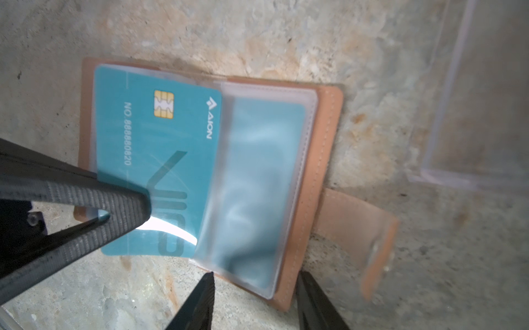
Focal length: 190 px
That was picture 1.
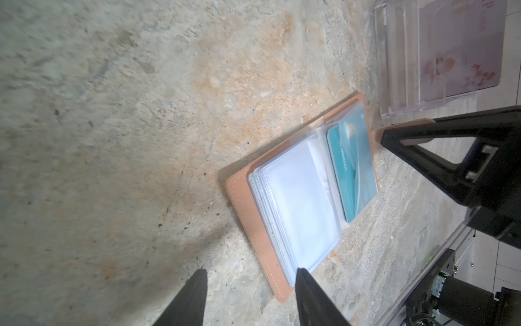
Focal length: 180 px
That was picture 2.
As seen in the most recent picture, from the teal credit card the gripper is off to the left.
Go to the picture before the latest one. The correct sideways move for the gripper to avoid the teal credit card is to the right.
